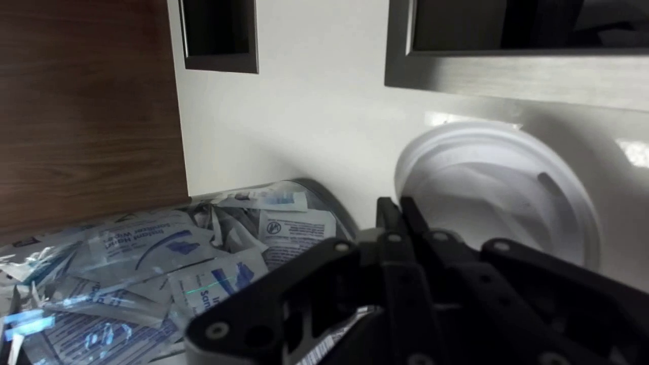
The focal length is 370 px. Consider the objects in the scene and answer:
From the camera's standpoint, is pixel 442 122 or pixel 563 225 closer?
pixel 563 225

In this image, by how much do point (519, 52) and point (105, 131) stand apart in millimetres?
679

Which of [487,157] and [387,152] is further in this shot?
[387,152]

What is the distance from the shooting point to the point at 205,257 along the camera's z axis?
20.9 cm

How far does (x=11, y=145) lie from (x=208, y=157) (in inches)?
12.47

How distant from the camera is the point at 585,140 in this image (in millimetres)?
130

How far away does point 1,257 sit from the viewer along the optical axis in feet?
0.651

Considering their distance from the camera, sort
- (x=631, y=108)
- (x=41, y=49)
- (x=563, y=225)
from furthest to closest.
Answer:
(x=41, y=49) → (x=563, y=225) → (x=631, y=108)

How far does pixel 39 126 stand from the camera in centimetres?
59.7

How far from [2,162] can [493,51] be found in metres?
0.722

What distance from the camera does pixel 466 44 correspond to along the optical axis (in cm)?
16.5

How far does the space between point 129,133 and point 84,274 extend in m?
0.545

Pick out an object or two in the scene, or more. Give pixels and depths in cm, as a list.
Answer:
- jar packet [147,248]: 20.5 cm

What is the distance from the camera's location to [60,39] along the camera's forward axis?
0.580 metres

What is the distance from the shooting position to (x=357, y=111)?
0.236m

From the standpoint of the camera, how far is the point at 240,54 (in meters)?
0.385

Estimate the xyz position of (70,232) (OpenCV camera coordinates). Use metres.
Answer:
(-0.148, 0.028, 0.215)

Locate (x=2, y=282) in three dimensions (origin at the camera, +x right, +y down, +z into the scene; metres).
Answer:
(-0.166, 0.050, 0.190)
